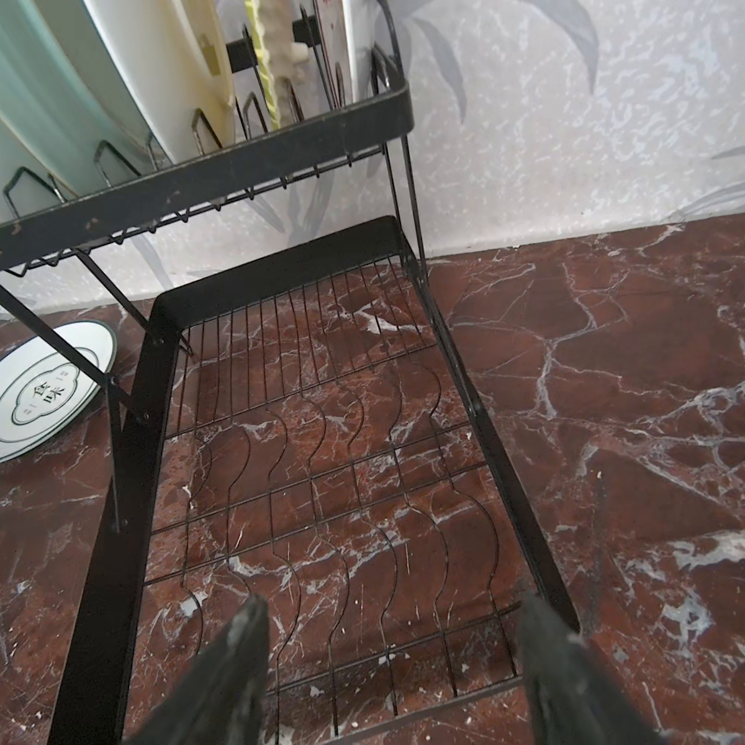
How deep is the dish rack at column 310, row 461 relative to the fingertips, in the gripper's pointing direction?
A: 10 in B: 5 in C: 1 in D: 2 in
A
left or right to line up w/ the dish rack at column 310, row 461?
A: right B: left
B
